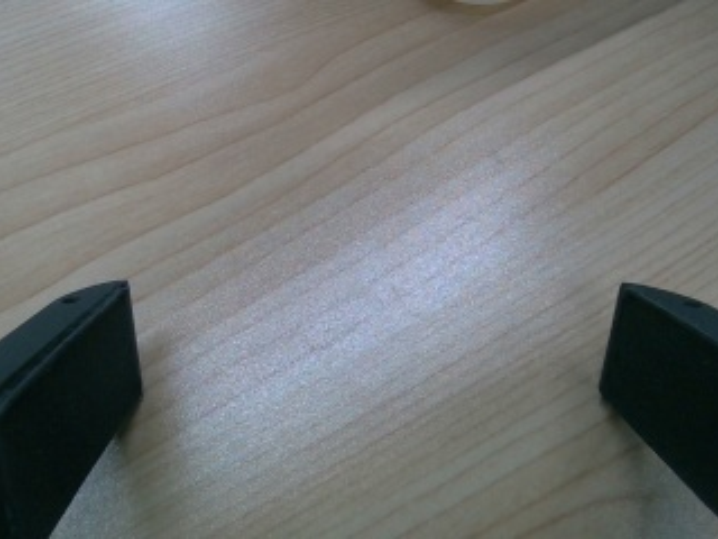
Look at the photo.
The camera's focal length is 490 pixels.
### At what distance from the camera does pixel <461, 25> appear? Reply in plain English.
Along the camera's viewing axis, pixel <461, 25> is 5.8 inches out.

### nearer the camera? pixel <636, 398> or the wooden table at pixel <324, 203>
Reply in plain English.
Looking at pixel <636, 398> and the wooden table at pixel <324, 203>, the camera sits closer to pixel <636, 398>.

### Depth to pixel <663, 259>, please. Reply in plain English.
In camera coordinates, pixel <663, 259> has a depth of 4.5 inches.

